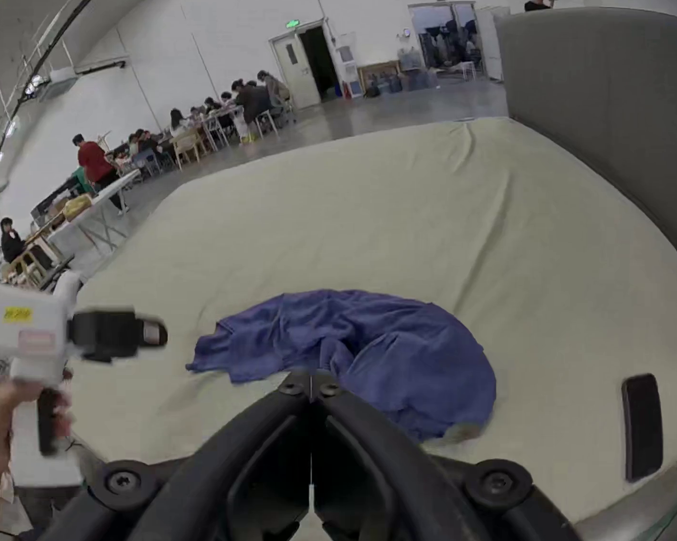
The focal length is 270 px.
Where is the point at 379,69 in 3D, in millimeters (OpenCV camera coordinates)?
(1035, -4440, 4926)

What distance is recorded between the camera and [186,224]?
948mm

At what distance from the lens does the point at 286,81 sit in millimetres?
5657

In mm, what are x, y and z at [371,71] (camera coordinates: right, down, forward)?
(866, -4430, 4992)

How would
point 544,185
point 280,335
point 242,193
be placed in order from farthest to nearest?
point 242,193 > point 544,185 > point 280,335

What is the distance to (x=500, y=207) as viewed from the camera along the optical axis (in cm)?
55.9

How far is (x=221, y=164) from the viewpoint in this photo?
3719mm

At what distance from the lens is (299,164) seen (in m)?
1.113

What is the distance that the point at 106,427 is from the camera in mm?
339

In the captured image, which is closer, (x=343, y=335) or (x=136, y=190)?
(x=343, y=335)

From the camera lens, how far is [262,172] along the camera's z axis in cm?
117.0

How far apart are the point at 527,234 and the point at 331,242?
435 millimetres

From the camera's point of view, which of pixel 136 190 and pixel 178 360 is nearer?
pixel 178 360

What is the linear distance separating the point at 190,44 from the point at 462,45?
710.2cm

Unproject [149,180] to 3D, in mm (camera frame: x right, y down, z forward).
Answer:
(-4482, -2122, 5170)

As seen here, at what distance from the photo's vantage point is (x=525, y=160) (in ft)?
2.282

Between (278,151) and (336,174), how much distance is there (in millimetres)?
2913

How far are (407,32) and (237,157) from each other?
16.428 feet

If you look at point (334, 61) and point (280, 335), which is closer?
point (280, 335)

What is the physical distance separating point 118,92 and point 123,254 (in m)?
9.403

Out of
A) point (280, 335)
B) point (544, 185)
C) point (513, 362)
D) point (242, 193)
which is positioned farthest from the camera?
point (242, 193)

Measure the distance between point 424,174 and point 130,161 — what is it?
23.614 feet

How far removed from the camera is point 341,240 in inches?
24.16
